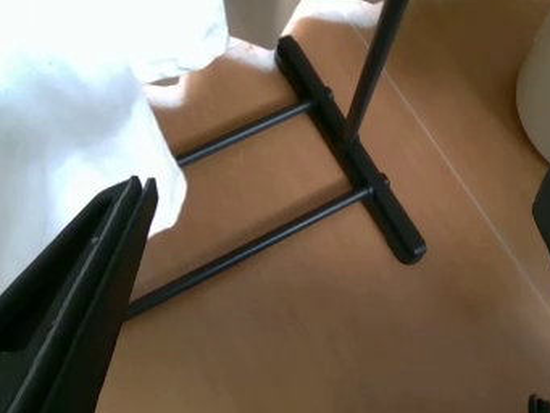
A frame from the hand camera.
Which has more distance from the camera: the spot at (452, 391) or the spot at (329, 112)?
spot at (329, 112)
In terms of distance to the camera, which is greater: the spot at (284, 365) or the spot at (391, 155)?
spot at (391, 155)
what depth is the spot at (189, 234) at
(in centimetres) Roughly is fine. Digits only.
76
Quick check: how far is the spot at (284, 365) from the spot at (189, 234), in centimetres? Roughly is fine. Digits only.
23
Quick one: depth of the spot at (505, 144), in centimetres? Roughly is fine. Digits only.
82
Give me the range from the camera to the spot at (242, 407). (in centimetres) Roughly is fine. Digits only.
68
I'd like to know the distance between the spot at (391, 155) and the spot at (329, 112). (in centimetres) Roughly is fine. Digits only.
12
